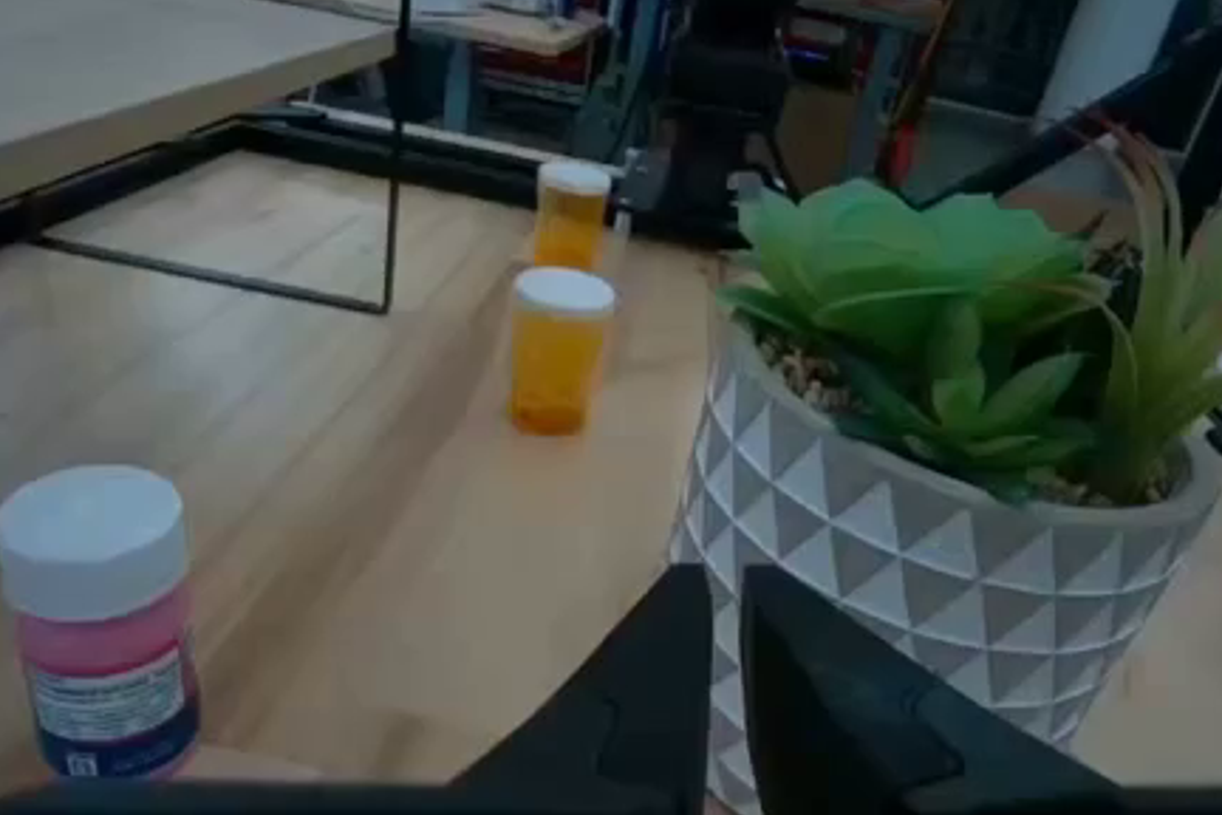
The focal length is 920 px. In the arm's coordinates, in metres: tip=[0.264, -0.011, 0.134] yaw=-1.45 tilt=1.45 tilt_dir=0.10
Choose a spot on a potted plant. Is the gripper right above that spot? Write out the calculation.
Potted plant: at (985, 476)
Going straight down, the gripper lands: below the image
Offset right in the image ≈ 0.063 m
Offset up in the image ≈ 0.082 m
Image right, in the arm's axes = (cos(yaw), sin(yaw)) = (cos(-1.45), sin(-1.45)) = (0.121, -0.993)
Image up, in the arm's axes = (-sin(yaw), cos(yaw)) = (0.993, 0.121)
Move = offset right * image right + offset up * image up = 0.063 * (0.121, -0.993) + 0.082 * (0.993, 0.121) = (0.089, -0.053) m
Target = tip + move = (0.264, -0.011) + (0.089, -0.053) = (0.353, -0.064) m
Length of the move = sqrt(0.089^2 + (-0.053)^2) = 0.104 m
Lined up (within 0.02 m)? 0.104 >= 0.02, so no
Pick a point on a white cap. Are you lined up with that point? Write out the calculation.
White cap: at (91, 527)
Going straight down, the gripper lands: below the image
Offset right in the image ≈ -0.127 m
Offset up in the image ≈ 0.085 m
Image right, in the arm's axes = (cos(yaw), sin(yaw)) = (cos(-1.45), sin(-1.45)) = (0.121, -0.993)
Image up, in the arm's axes = (-sin(yaw), cos(yaw)) = (0.993, 0.121)
Move = offset right * image right + offset up * image up = -0.127 * (0.121, -0.993) + 0.085 * (0.993, 0.121) = (0.069, 0.136) m
Target = tip + move = (0.264, -0.011) + (0.069, 0.136) = (0.333, 0.125) m
Length of the move = sqrt(0.069^2 + 0.136^2) = 0.153 m
Lined up (within 0.02 m)? 0.153 >= 0.02, so no
